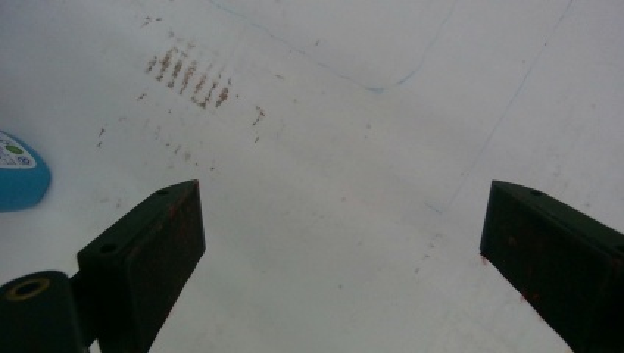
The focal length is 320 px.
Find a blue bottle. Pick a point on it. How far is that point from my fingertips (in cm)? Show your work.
Where the fingertips would meet: at (336, 194), depth ≈ 11.2 cm
Blue bottle: at (24, 172), depth ≈ 24.8 cm
Forward = object depth − fingertip depth = 24.8 − 11.2 = 13.6 cm
Right of the fingertips ≈ -23.3 cm
Down from the fingertips ≈ -0.9 cm
Distance = √(forward² + right² + down²) = √(13.6² + (-23.3)² + (-0.9)²) = 27.0 cm
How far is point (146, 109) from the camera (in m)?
0.266
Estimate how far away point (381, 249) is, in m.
0.248
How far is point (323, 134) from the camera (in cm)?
25.4
